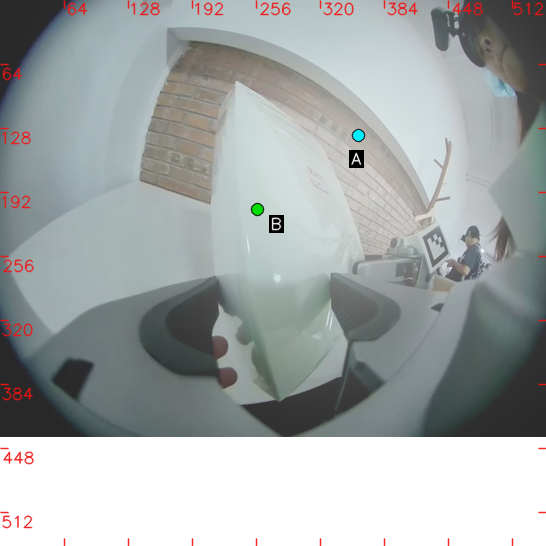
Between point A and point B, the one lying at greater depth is point A.
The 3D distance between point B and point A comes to 757 mm.
